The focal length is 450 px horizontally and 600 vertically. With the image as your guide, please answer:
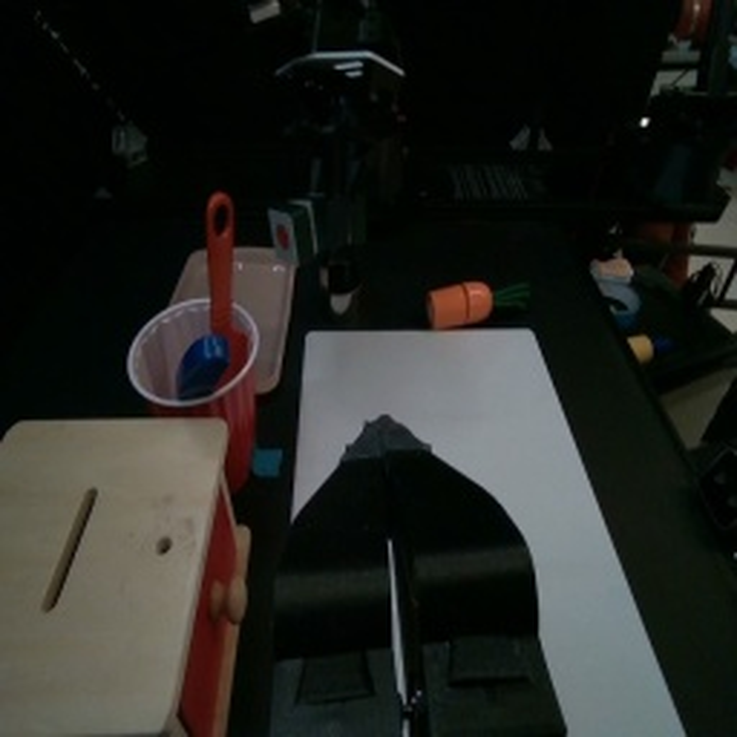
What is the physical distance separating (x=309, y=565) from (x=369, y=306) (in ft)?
1.469

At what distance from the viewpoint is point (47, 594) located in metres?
0.205

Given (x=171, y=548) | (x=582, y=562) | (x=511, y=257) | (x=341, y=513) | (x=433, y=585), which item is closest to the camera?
(x=433, y=585)

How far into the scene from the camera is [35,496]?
23.7 cm

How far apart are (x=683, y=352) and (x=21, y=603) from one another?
0.737m

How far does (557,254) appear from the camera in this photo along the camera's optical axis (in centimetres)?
59.1

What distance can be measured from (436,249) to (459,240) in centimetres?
3.7

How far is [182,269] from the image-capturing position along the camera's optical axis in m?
0.557

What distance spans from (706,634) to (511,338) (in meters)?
0.253

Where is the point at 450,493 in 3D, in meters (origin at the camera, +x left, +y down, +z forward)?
(-0.016, 0.019, 0.092)

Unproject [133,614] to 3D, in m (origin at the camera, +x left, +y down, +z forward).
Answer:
(0.107, 0.083, 0.199)

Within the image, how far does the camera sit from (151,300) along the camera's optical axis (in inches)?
20.37

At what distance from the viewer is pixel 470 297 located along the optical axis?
0.481 meters

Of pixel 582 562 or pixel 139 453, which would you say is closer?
pixel 139 453

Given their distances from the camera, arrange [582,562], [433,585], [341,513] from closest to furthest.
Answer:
[433,585] < [341,513] < [582,562]

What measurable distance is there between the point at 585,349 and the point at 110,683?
0.462 metres

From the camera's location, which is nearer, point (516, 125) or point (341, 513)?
point (341, 513)

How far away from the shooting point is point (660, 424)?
414 millimetres

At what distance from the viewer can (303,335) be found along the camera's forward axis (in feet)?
1.580

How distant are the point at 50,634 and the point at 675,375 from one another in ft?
2.231

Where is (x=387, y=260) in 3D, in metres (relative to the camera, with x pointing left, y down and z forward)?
(-0.021, -0.107, 0.580)

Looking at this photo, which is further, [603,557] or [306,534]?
[603,557]

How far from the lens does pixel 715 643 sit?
11.58 inches
